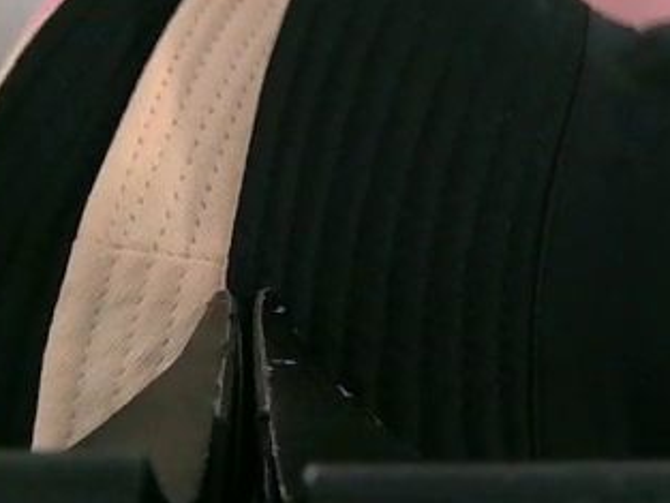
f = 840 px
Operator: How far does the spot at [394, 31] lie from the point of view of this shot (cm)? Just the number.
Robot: 18.1
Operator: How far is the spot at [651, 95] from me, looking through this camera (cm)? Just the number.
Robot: 21.4
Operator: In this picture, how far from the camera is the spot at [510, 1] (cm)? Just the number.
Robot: 20.0
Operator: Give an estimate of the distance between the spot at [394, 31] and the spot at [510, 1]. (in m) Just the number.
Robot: 0.037
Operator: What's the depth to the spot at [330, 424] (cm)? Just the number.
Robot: 8.8
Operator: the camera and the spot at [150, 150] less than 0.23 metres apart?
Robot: Yep
